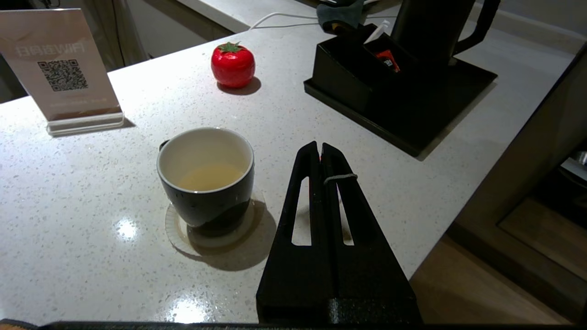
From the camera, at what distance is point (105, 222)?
339 mm

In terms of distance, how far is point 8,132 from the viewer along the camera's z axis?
42.0 centimetres

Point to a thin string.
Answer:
[340,177]

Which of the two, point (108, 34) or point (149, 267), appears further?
point (108, 34)

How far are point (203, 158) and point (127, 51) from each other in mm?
1548

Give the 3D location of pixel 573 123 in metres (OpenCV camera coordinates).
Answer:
(0.795, -0.131, 0.845)

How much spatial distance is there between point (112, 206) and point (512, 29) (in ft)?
3.476

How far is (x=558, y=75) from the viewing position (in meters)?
0.675

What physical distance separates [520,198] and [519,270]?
1.071 ft

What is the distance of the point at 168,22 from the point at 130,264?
1014mm

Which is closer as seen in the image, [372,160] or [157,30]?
[372,160]

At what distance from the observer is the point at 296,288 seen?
6.9 cm

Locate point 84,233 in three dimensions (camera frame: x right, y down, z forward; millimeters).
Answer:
(-234, 71, 327)

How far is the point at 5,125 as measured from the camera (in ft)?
1.409

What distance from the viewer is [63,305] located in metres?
0.278

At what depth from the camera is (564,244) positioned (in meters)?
1.290

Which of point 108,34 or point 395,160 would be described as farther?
point 108,34

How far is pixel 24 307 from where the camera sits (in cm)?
27.3
